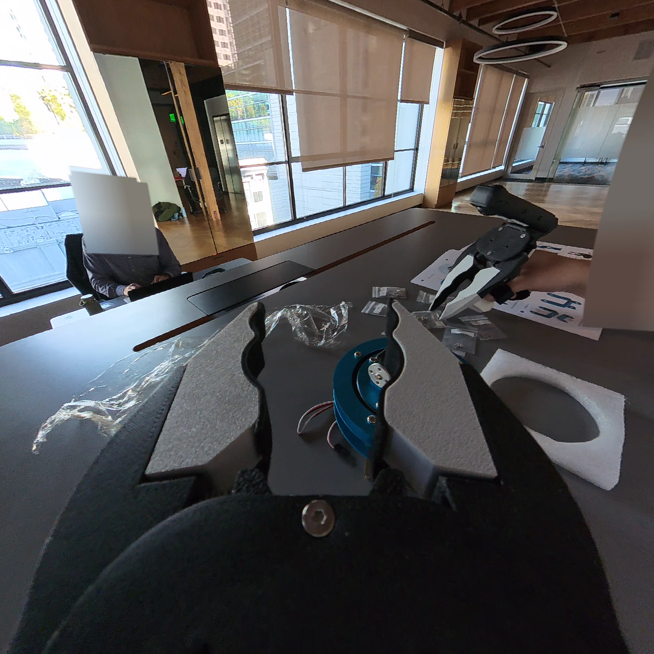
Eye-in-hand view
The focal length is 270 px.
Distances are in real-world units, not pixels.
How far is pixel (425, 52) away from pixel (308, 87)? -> 289 cm
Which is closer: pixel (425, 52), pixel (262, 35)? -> pixel (262, 35)
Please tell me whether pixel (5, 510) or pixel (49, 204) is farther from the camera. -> pixel (49, 204)
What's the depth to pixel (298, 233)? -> 409 cm
